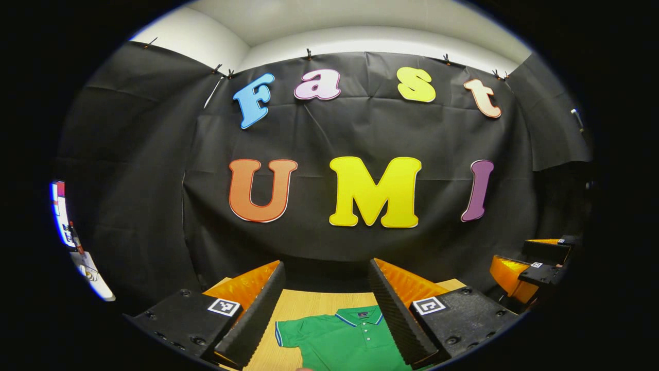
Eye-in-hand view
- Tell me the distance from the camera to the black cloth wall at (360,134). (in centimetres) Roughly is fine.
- 58 cm.
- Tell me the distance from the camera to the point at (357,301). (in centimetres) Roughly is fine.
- 43 cm.
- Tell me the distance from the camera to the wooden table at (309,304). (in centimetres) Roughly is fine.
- 41 cm.
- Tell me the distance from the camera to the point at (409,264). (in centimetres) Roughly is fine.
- 53 cm.
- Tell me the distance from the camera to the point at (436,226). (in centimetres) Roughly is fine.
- 51 cm.
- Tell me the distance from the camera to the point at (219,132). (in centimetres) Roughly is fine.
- 61 cm.
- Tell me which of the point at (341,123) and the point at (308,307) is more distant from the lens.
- The point at (341,123).
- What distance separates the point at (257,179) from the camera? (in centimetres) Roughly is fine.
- 60 cm.
